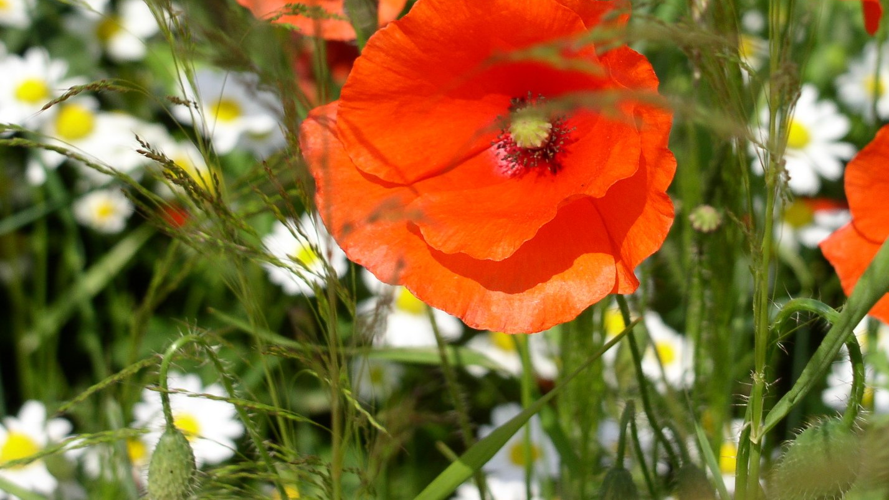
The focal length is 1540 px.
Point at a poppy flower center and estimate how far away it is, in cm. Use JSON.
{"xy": [531, 136], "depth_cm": 31.3}
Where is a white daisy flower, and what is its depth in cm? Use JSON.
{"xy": [92, 134], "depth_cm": 50.7}
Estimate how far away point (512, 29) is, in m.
0.28
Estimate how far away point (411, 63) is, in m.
0.29
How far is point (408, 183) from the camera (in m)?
0.30
